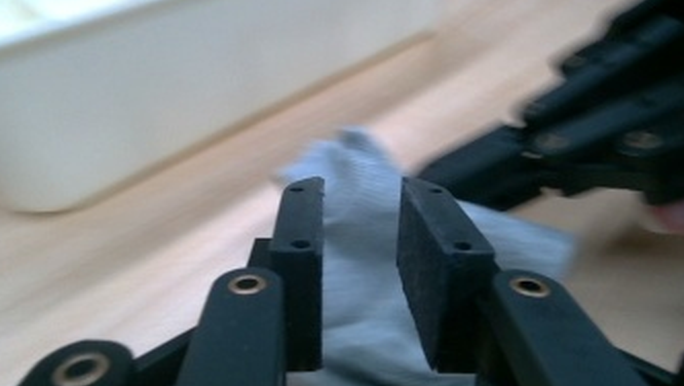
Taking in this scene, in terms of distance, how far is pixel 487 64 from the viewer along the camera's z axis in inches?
11.25

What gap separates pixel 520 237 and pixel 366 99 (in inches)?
6.25

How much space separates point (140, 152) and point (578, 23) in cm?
32.0

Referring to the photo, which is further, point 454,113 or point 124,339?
point 454,113

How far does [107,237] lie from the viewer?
0.17 meters

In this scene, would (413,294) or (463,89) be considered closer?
(413,294)

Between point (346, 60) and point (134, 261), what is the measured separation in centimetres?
15.7

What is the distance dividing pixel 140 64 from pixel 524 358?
15.8 centimetres

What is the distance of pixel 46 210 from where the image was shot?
6.84 inches

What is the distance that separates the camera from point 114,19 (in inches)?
5.69

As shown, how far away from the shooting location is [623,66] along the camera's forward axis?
0.13 metres

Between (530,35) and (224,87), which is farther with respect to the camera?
(530,35)

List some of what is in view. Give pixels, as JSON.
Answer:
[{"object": "sock", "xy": [346, 163]}]

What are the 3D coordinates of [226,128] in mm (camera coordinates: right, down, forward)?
(-56, -31, 214)

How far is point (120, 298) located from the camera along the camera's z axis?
0.503 feet

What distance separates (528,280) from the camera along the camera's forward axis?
0.07 m

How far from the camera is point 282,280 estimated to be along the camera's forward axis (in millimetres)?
72

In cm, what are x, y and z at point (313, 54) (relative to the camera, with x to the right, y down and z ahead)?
(-1.5, -7.2, 22.9)
